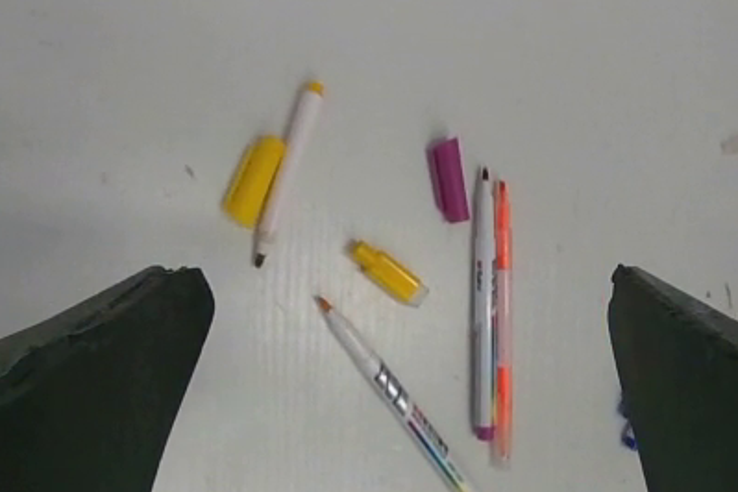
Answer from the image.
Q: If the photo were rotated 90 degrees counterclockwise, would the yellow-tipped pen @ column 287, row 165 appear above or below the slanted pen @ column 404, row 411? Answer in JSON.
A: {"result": "below"}
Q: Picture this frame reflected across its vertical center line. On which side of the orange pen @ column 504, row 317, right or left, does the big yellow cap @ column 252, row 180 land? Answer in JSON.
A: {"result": "right"}
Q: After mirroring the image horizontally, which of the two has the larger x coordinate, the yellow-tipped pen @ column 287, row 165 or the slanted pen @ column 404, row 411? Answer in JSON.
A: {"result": "the yellow-tipped pen"}
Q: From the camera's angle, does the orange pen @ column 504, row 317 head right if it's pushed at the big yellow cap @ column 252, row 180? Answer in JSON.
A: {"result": "no"}
